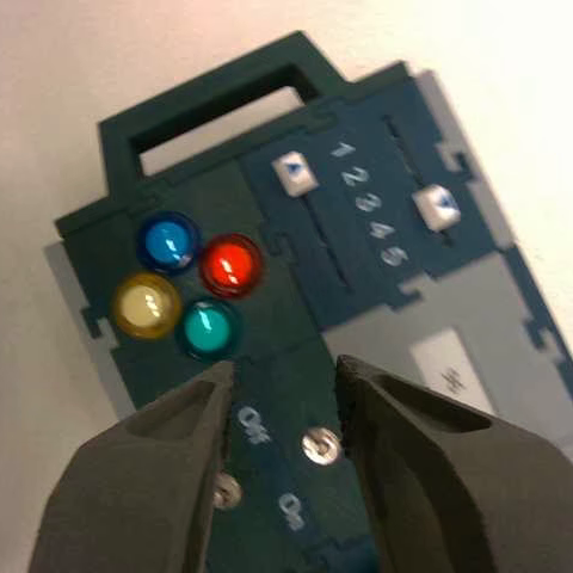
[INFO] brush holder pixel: not visible
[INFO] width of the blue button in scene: 31 mm
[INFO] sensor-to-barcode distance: no barcode visible
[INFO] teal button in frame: yes
